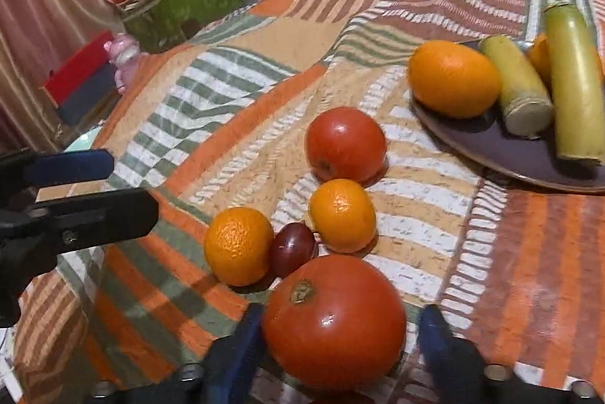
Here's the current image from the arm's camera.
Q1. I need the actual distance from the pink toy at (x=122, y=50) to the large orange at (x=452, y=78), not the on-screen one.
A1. approx. 34.4 in

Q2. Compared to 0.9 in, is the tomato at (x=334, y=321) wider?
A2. yes

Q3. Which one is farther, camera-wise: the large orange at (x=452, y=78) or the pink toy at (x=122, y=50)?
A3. the pink toy

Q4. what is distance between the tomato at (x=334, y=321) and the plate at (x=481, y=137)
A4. approx. 6.2 in

